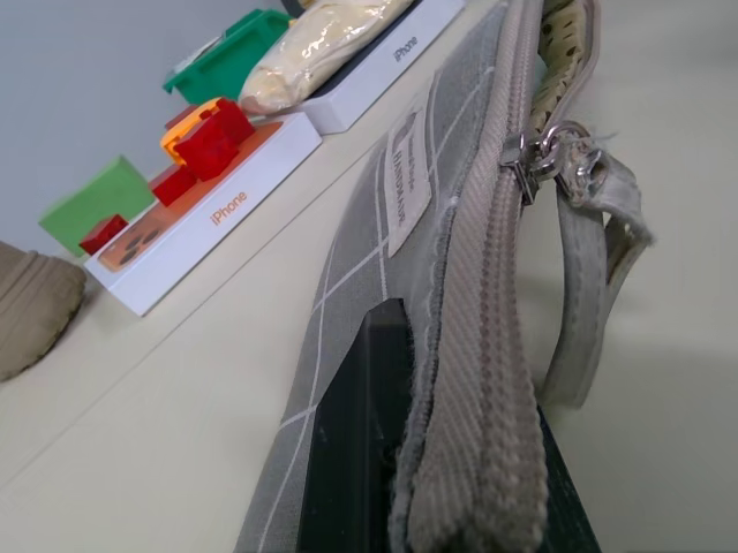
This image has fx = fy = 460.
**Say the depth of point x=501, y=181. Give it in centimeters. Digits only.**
7.5

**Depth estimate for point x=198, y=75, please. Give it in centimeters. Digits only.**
47.3

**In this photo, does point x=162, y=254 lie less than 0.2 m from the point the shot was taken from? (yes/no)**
No.

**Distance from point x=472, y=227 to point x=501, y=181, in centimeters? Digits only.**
1.1

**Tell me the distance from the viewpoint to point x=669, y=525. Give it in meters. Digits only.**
0.081

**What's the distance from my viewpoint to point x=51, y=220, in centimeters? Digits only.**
44.3

